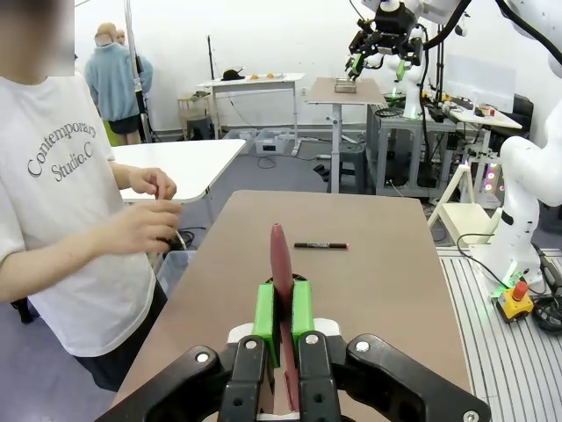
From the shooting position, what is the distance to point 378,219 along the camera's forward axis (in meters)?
0.866

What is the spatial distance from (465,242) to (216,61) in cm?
418.4

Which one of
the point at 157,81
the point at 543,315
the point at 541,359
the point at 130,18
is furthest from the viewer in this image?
the point at 157,81

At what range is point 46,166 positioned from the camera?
436 mm

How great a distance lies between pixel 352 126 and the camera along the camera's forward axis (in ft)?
14.495

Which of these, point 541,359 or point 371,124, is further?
point 371,124

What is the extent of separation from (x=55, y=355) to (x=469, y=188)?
2.466 meters

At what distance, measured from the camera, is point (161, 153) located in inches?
56.46

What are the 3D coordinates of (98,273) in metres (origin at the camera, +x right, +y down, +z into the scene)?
(-0.394, 0.120, 0.596)

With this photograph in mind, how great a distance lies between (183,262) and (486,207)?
266.4cm

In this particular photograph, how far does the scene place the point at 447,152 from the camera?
2.385 metres

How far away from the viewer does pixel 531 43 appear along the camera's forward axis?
2.584 metres

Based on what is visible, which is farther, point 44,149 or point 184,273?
point 184,273

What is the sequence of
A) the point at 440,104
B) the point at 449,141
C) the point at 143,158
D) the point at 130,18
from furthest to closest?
the point at 440,104
the point at 449,141
the point at 130,18
the point at 143,158

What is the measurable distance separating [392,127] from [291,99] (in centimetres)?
234.3

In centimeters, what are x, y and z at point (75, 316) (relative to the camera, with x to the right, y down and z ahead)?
(-44.8, 21.2, 56.6)

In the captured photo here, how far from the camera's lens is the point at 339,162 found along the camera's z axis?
2829 millimetres

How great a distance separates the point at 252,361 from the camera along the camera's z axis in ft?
0.321

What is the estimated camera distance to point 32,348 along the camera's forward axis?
4.864 ft

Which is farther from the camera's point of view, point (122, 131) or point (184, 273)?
point (122, 131)

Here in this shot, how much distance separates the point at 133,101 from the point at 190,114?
1.812 meters

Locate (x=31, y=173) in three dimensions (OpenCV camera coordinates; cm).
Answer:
(-41.6, -7.3, 40.7)

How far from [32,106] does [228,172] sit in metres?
3.193
